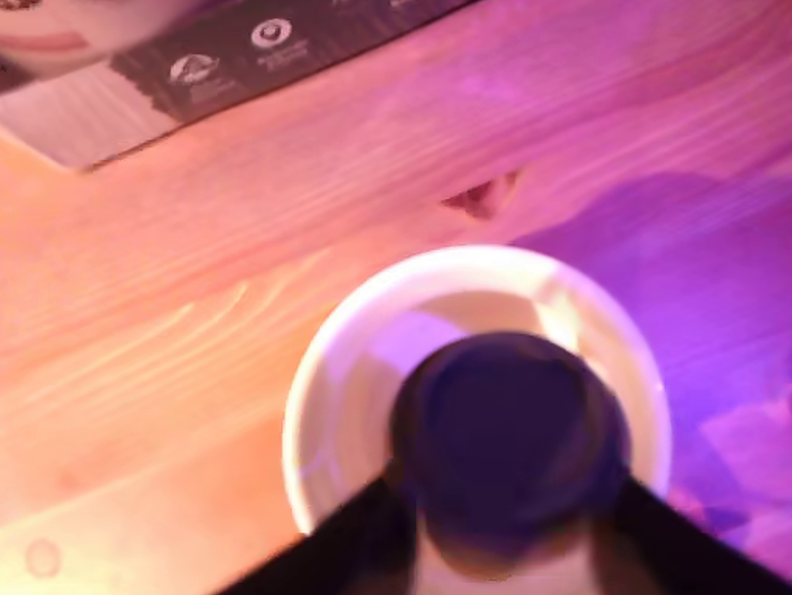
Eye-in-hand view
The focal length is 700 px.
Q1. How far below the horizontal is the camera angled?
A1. 80°.

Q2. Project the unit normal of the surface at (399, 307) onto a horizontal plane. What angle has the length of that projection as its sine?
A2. 51°.

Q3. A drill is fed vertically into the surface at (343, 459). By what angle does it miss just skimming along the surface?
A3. 41°.

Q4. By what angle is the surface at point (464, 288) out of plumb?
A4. 43°.

